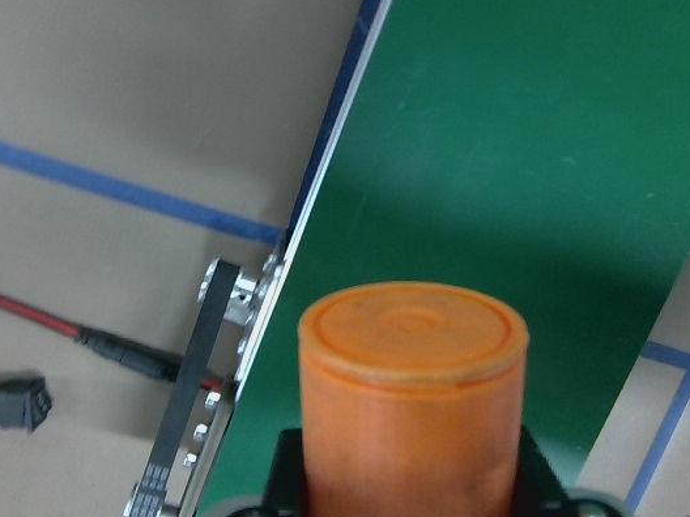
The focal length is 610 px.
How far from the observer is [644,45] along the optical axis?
0.713 ft

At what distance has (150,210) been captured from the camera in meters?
0.29

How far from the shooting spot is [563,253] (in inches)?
9.25

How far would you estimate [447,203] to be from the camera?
22.6 cm

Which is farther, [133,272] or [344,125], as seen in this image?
[133,272]

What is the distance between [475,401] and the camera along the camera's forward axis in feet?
0.38

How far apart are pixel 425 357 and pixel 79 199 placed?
0.718 ft

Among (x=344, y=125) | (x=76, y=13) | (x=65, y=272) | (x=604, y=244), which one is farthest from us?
(x=65, y=272)

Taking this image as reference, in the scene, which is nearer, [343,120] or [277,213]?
[343,120]

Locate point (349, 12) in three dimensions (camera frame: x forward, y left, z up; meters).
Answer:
(0.274, -0.002, 0.112)

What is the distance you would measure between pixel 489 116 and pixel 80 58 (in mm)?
180

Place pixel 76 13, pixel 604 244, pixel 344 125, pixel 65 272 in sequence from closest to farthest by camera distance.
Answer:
pixel 344 125 < pixel 604 244 < pixel 76 13 < pixel 65 272

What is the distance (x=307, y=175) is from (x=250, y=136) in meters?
0.03

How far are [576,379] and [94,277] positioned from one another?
0.22m

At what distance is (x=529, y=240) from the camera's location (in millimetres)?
232

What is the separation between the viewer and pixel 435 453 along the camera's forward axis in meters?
0.12

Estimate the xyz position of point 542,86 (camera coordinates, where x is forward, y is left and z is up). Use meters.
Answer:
(0.218, -0.072, 0.063)

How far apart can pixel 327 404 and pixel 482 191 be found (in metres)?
0.13

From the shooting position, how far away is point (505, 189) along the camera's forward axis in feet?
0.74

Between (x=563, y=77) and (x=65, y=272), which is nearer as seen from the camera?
(x=563, y=77)

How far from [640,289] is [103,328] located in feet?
0.80

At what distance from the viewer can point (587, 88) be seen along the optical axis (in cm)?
22.0

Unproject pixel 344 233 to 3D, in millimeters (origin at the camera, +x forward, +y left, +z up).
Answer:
(225, 0, 9)
